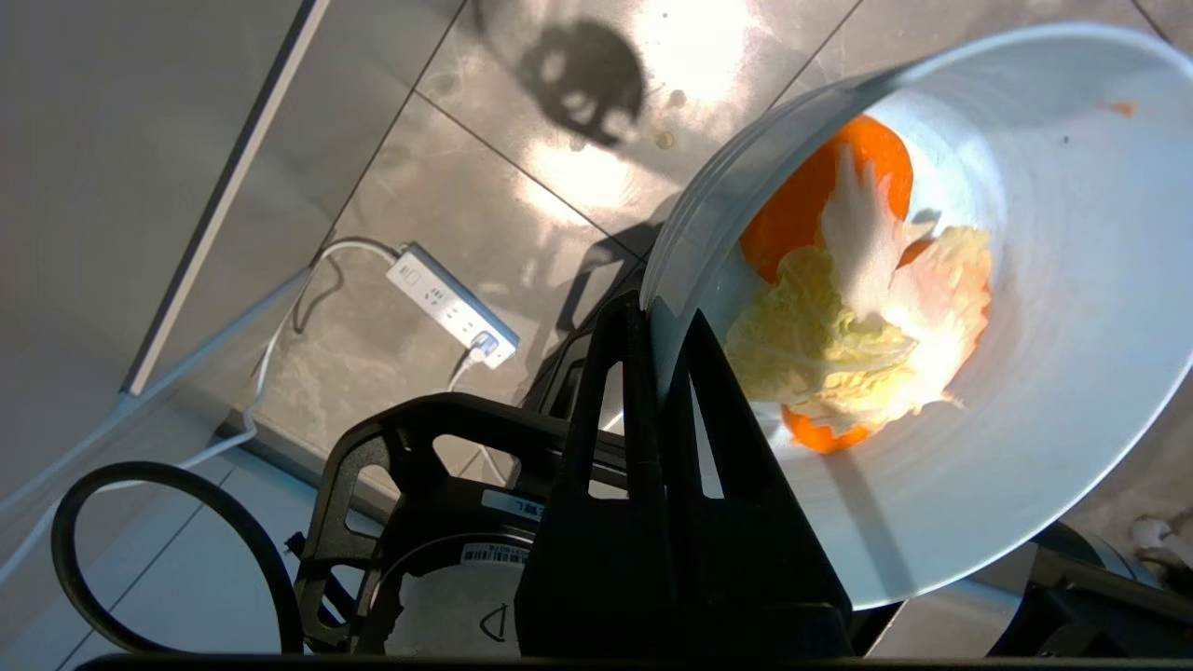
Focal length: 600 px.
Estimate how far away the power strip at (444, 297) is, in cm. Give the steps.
True size ~ 21.0 cm
Edges: (399, 258), (510, 355)
Size in pixels = sqrt((510 - 399)**2 + (355 - 258)**2) = 147 px
Depth = focal length * true size / size in pixels = 600 * 21.0 / 147 = 85.7 cm
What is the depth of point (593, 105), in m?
0.762
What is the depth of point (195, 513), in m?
0.853
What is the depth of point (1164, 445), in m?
1.014
